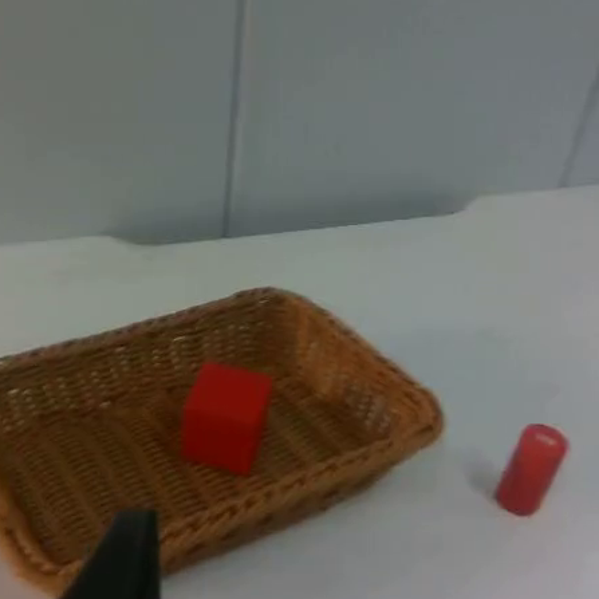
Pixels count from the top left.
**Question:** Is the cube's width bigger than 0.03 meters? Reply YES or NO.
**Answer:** YES.

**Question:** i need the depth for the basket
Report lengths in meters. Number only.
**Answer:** 0.585

